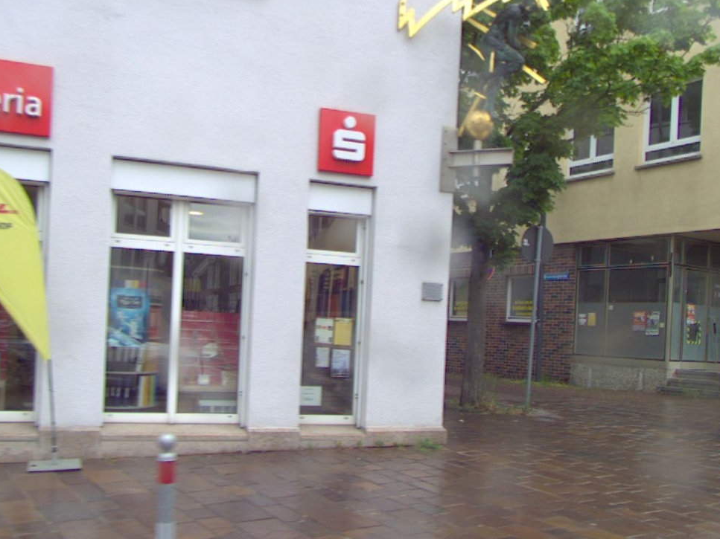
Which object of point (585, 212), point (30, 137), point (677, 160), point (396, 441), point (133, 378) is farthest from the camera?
point (585, 212)

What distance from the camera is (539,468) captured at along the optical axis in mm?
7193

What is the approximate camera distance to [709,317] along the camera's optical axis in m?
19.1

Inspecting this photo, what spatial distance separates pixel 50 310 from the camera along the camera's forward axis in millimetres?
6796

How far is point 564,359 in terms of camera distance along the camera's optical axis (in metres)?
19.1

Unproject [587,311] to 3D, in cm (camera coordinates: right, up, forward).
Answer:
(547, -104, 1884)

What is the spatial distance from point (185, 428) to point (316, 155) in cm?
314

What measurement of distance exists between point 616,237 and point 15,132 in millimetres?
16177

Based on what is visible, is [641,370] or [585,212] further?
[585,212]

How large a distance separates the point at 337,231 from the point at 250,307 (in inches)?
128

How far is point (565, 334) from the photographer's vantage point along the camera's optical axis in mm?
19144

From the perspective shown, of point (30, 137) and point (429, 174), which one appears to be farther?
point (429, 174)

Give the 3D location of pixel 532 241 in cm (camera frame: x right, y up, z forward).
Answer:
(267, 41, 1212)

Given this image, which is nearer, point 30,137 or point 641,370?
point 30,137

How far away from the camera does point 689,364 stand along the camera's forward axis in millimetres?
17015

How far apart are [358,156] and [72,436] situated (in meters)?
4.16

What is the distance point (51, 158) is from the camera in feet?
22.5

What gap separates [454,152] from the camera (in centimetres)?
868

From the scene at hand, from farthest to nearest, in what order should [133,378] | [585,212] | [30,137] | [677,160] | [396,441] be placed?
[585,212] → [677,160] → [396,441] → [133,378] → [30,137]

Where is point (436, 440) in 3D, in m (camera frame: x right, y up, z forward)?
(0.85, -1.87, 8.36)

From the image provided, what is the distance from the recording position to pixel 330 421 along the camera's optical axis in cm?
821

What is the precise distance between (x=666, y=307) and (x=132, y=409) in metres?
13.6

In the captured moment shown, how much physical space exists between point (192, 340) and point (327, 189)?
2.23 metres
